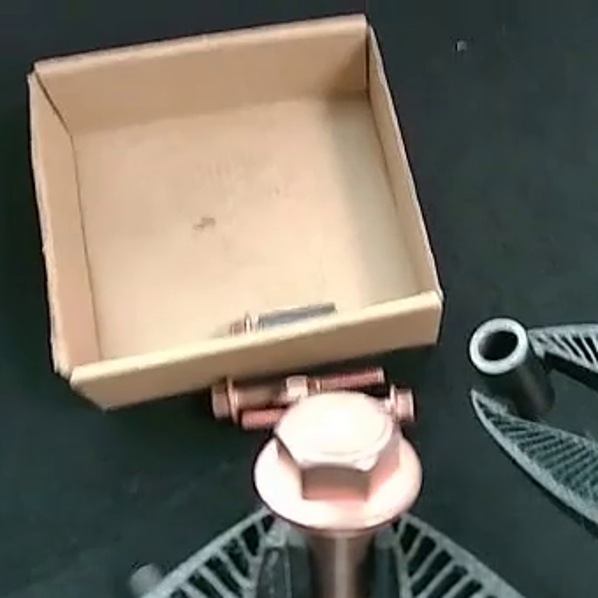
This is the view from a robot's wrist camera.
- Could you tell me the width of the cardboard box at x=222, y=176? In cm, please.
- About 16.5 centimetres
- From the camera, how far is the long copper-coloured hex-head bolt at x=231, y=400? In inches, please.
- About 13.7 inches
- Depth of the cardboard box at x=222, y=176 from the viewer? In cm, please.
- About 40.0 centimetres
